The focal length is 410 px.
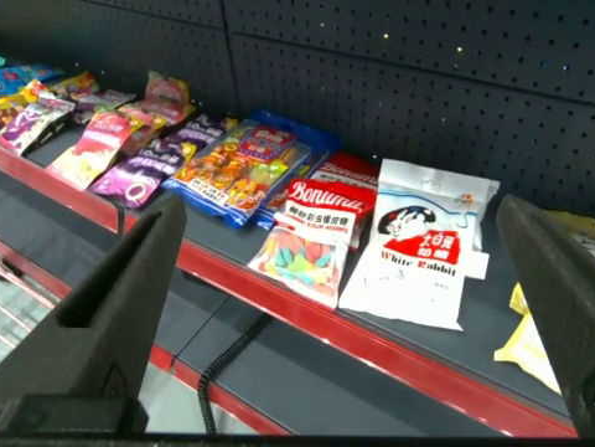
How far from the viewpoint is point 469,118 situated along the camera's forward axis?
1.835 ft

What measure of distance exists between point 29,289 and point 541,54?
1.257 meters

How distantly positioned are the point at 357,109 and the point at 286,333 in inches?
20.18

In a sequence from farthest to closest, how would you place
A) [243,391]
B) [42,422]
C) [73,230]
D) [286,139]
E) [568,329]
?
[73,230] → [243,391] → [286,139] → [568,329] → [42,422]

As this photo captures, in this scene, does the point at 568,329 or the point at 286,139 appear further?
the point at 286,139

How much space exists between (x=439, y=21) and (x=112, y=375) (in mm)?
544

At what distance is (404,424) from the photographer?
0.769 m

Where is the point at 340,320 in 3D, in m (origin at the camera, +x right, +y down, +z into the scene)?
(0.052, 0.116, 0.485)

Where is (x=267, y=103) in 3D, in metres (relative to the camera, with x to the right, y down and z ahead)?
(-0.053, -0.216, 0.742)

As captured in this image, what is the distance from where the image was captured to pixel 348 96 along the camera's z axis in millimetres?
638

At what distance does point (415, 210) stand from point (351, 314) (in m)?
0.160

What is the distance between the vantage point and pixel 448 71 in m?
0.532

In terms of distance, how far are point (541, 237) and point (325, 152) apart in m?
0.588

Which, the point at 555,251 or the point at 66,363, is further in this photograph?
the point at 555,251

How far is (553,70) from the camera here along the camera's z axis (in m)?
0.468

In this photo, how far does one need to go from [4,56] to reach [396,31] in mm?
1129

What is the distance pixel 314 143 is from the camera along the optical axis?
67.7 centimetres

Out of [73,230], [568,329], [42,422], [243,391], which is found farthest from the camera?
[73,230]

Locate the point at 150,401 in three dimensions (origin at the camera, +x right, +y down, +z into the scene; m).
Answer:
(-0.337, 0.411, 0.952)

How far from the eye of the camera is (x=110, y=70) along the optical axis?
933mm

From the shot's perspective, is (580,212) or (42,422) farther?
(580,212)

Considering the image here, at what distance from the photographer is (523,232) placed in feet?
0.361

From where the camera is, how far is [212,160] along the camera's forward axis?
25.70 inches
